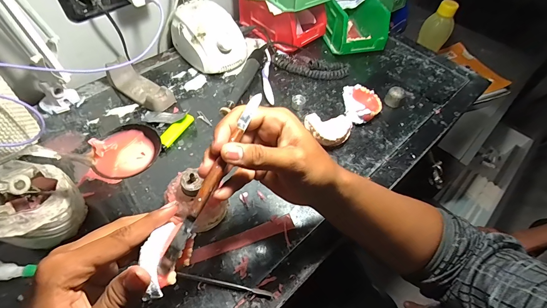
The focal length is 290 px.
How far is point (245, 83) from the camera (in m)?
0.523
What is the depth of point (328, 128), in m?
0.457
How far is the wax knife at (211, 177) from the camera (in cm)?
25.3
